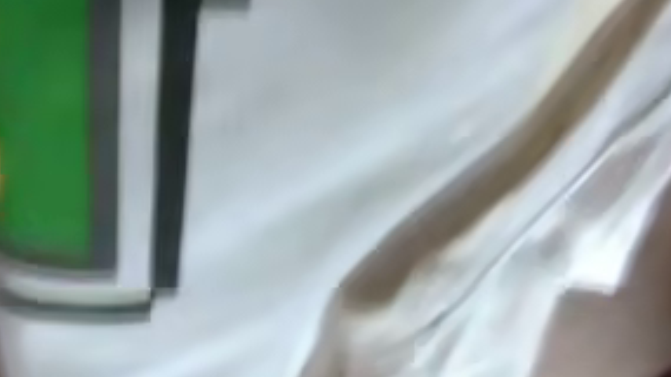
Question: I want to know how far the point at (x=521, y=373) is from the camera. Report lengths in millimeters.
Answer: 241mm

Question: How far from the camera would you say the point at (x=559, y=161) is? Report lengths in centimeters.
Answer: 19.6cm

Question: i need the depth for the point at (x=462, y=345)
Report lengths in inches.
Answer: 8.7in

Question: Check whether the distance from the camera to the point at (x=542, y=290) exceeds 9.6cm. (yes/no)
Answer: yes

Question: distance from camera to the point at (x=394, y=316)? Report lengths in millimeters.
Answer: 199mm

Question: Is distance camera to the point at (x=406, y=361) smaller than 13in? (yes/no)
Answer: yes

